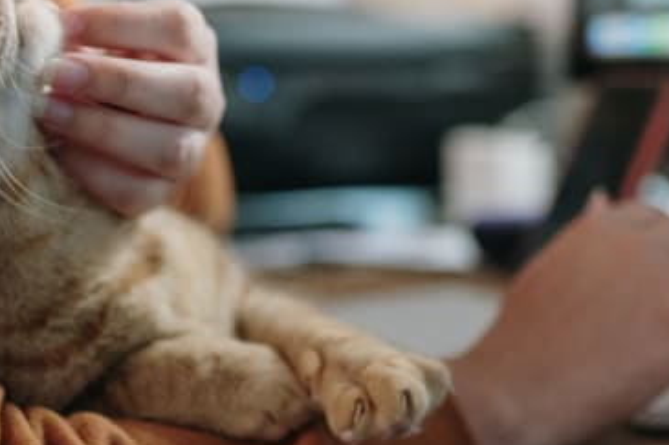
Question: What's the range from the camera to the black printer (m)? Tell me briefly.
Answer: It's 1.58 m away.

